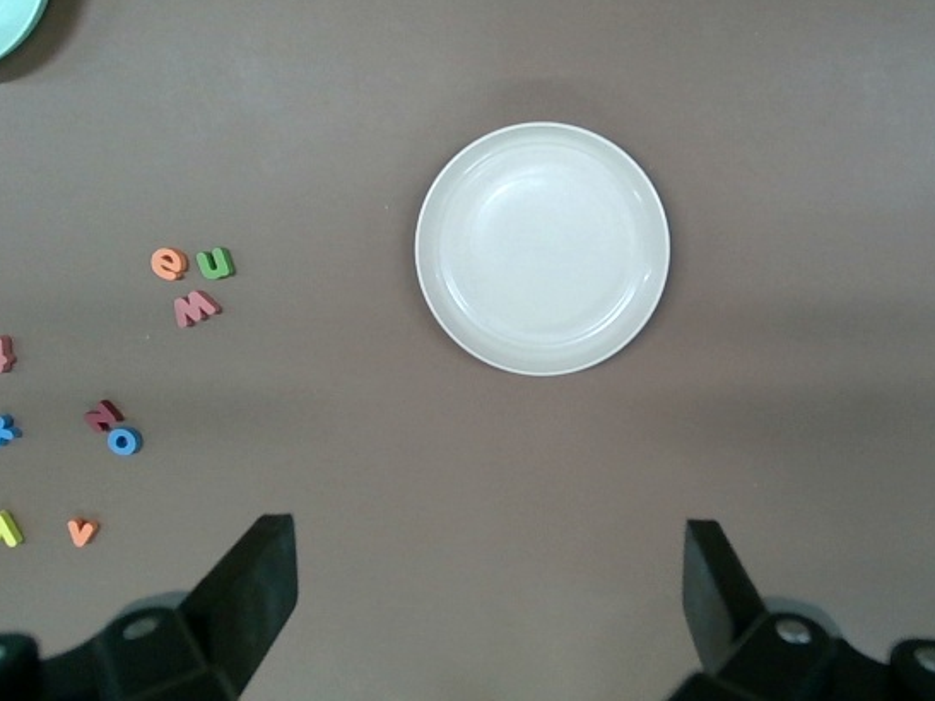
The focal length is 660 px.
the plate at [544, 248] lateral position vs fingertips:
1.8cm right.
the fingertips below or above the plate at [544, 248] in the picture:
Below.
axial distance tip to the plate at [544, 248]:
38.1cm.
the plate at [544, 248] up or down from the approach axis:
Up.
